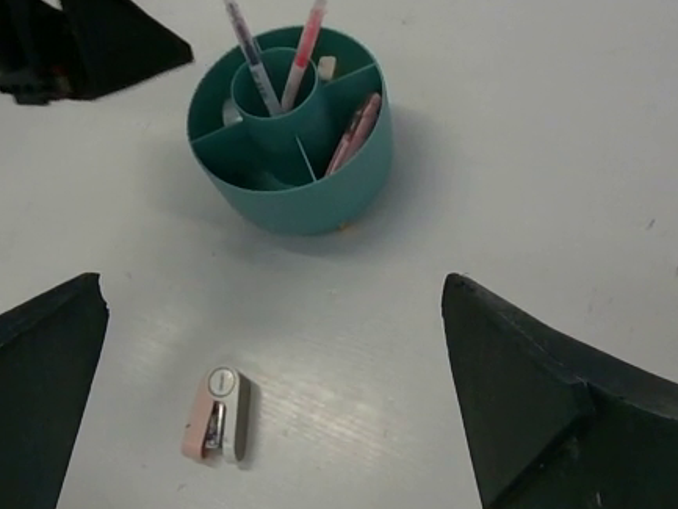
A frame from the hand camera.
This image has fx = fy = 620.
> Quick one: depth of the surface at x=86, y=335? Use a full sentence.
The surface at x=86, y=335 appears at a camera distance of 13.4 cm.
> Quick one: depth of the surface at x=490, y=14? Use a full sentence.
The surface at x=490, y=14 appears at a camera distance of 55.3 cm.
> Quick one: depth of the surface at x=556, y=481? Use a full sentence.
The surface at x=556, y=481 appears at a camera distance of 8.9 cm.
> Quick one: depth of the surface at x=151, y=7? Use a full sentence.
The surface at x=151, y=7 appears at a camera distance of 64.0 cm.
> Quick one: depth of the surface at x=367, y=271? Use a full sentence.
The surface at x=367, y=271 appears at a camera distance of 47.7 cm.
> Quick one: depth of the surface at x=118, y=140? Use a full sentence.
The surface at x=118, y=140 appears at a camera distance of 57.4 cm.
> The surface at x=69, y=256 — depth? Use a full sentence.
The estimated depth of the surface at x=69, y=256 from the camera is 53.2 cm.
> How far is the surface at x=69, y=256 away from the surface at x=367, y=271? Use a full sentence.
The distance from the surface at x=69, y=256 to the surface at x=367, y=271 is 26.7 cm.
